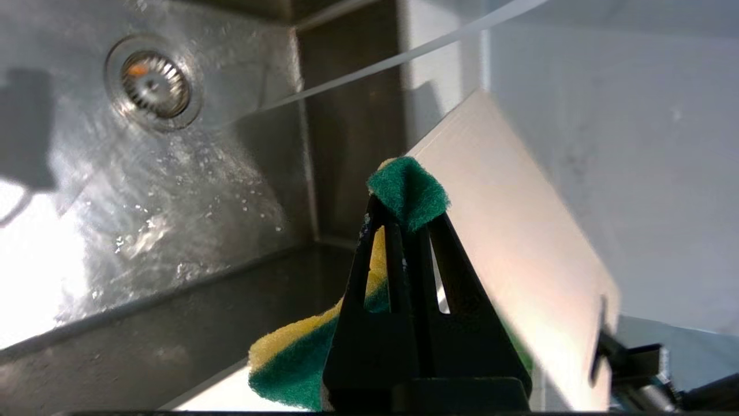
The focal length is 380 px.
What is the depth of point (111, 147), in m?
0.436
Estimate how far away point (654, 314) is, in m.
0.579
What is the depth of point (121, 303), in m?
0.444
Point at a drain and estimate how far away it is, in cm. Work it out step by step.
Location: (152, 77)
Edges: (106, 82), (200, 82)
Apparent size = 200 - 106 = 94 px
Actual size: about 11.2 cm
Depth = focal length * actual size / apparent size = 380 * 11.2 / 94 = 45.3 cm
